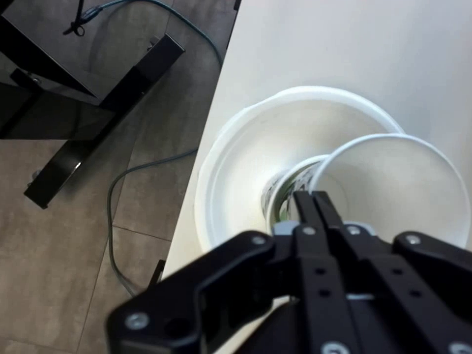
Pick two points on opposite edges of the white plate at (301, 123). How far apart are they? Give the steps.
Real size ~ 18.9 cm
Edges: (194, 213), (358, 95)
Size in pixels = sqrt((358 - 194)**2 + (213 - 95)**2) = 202 px
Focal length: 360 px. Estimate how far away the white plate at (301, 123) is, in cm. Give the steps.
Depth = focal length * real size / size in pixels = 360 * 18.9 / 202 = 33.7 cm
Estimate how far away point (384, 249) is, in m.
0.120
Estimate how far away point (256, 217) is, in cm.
35.3
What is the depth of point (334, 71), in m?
0.349
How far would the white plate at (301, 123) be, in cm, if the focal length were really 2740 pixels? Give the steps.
Depth = focal length * real size / size in pixels = 2740 * 18.9 / 202 = 256.4 cm
